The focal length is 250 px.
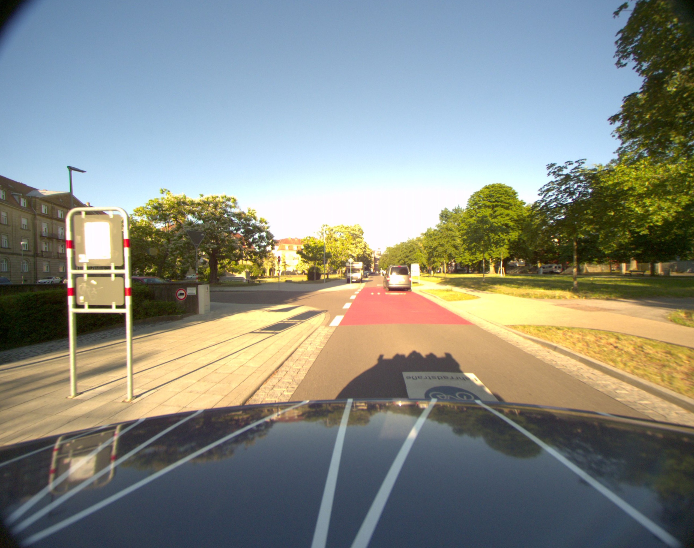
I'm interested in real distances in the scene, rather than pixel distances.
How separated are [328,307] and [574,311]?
9.06 m

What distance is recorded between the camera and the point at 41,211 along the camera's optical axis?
168ft

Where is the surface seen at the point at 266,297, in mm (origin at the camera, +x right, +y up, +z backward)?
(-5093, -1503, -15654)

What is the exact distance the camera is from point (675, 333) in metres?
5.45

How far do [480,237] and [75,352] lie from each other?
2219 cm

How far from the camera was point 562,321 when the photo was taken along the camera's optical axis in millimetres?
7146

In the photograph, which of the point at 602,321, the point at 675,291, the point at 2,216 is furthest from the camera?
the point at 2,216

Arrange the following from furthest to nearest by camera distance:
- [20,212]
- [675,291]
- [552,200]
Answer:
[20,212]
[675,291]
[552,200]

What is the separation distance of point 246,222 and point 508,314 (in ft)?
81.9

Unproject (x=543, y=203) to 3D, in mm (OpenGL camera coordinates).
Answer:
(9270, 3331, -11654)

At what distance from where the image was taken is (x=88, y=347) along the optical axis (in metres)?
5.57

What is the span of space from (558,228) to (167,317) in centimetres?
1648

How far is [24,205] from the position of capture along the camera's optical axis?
48.0 m

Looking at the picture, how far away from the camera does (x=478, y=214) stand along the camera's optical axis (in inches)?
2131

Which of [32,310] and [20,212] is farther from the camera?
[20,212]

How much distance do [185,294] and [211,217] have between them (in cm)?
1834

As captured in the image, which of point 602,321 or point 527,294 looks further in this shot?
point 527,294

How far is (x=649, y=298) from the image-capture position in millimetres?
9515

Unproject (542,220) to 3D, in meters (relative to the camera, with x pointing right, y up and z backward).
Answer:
(9.97, 2.74, -12.56)

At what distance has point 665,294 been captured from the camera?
11310mm

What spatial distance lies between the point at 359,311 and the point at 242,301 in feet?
24.7

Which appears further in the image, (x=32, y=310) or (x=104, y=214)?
(x=104, y=214)

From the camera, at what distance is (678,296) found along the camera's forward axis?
10.7 m
